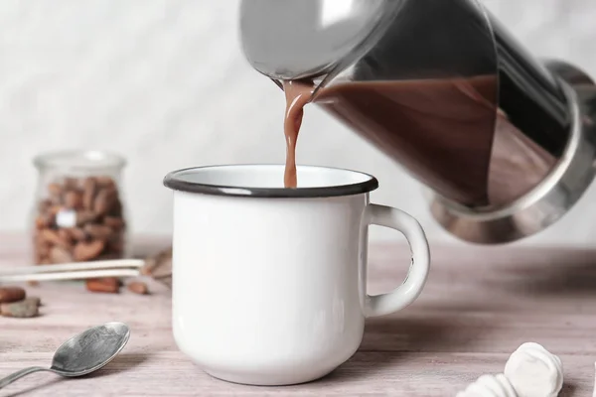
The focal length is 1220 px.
How much larger is the depth of the point at (x=373, y=120) than that of the white enamel mug located at (x=279, y=270)?
7.9 cm
is the point at (x=222, y=330) behind the point at (x=487, y=228) depth-wise
(yes/no)
no
Distance of the white enamel mug located at (x=279, y=270) relative to the spoon bowl located at (x=90, y=349)?
10.7 cm
What's the depth to the mug handle located at (x=415, y=264)?
56.3 cm
Camera-to-spoon bowl located at (x=90, y=349) range?
56.8 cm
Less than 90 cm from the camera: is that where the point at (x=413, y=138) is? (yes/no)
yes
What distance separates the mug handle located at (x=415, y=264) from the point at (x=487, y=228)?
14.8 cm
